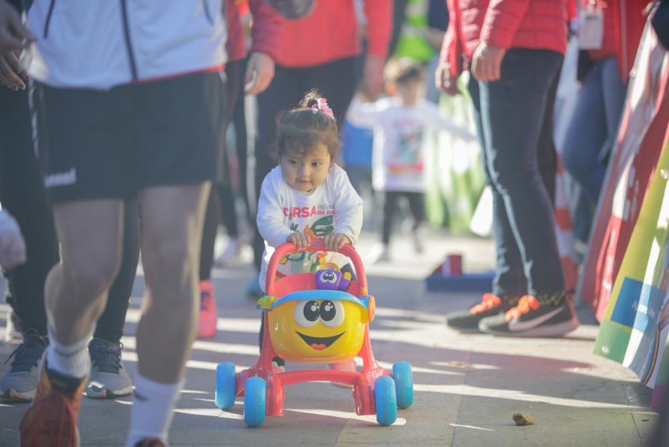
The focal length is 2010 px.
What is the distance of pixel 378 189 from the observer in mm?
17891

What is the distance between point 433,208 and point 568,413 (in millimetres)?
14070

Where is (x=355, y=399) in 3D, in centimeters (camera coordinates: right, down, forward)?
(7, 57, 658)

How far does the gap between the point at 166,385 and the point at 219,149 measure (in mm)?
679

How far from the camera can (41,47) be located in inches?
203

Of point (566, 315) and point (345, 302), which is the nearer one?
point (345, 302)

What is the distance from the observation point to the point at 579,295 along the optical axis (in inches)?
411

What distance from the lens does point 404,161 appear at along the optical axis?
17234mm

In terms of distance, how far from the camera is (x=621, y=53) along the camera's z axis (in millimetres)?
9969

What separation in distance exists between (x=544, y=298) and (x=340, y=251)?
2.57m

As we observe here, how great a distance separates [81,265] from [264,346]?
1787 mm

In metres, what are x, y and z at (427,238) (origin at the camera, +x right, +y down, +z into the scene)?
(0.93, 0.15, 20.05)

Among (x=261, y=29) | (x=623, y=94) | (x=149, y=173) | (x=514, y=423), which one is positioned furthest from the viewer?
(x=623, y=94)

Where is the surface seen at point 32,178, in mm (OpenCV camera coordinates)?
(-1108, -164, 7391)

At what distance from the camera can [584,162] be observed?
1050cm

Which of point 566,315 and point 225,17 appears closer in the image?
point 225,17

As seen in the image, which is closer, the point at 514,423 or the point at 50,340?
the point at 50,340

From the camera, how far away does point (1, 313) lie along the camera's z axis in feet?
36.7

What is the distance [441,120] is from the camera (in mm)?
17187

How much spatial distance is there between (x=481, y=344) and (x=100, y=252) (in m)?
4.34

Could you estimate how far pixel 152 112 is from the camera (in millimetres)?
5113

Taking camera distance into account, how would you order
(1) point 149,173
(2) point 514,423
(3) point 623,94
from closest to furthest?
(1) point 149,173, (2) point 514,423, (3) point 623,94

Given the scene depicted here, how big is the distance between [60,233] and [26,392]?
6.57 ft
